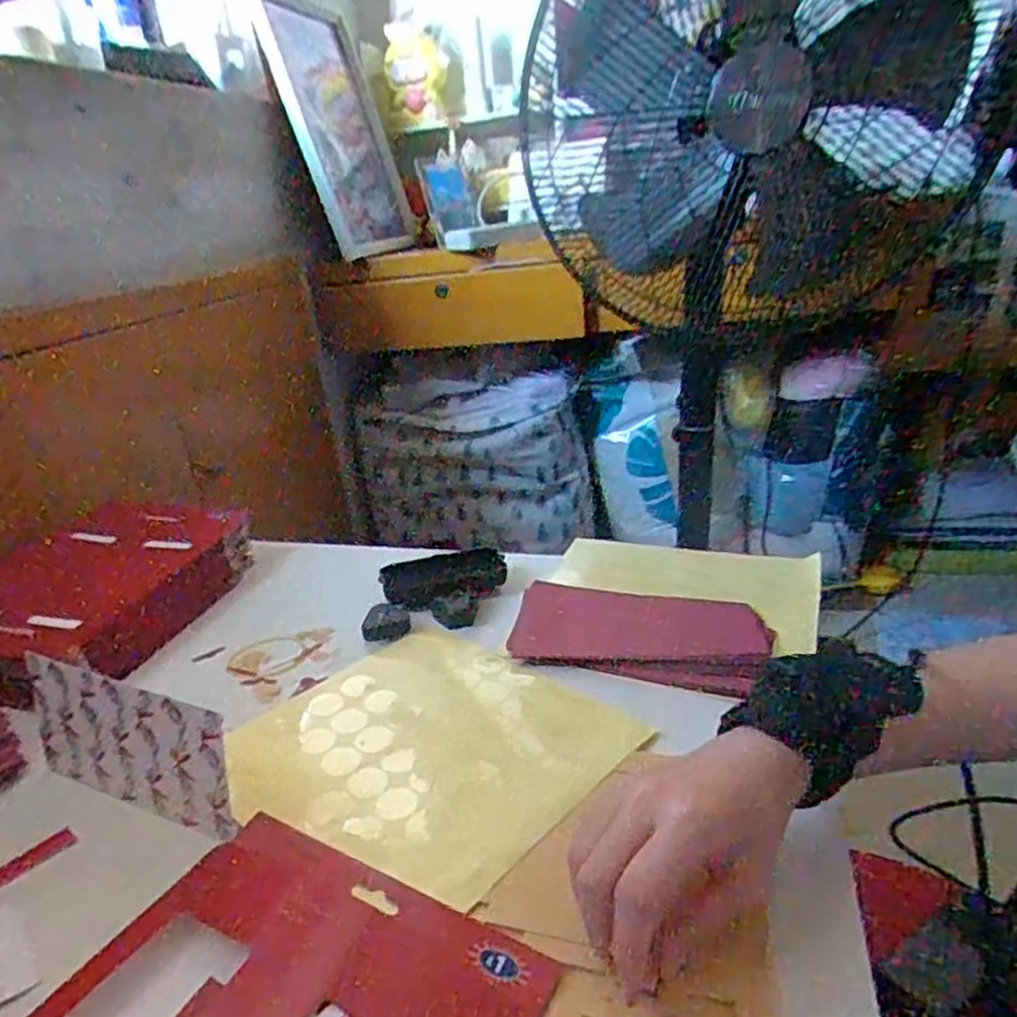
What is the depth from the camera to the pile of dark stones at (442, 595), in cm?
62.6
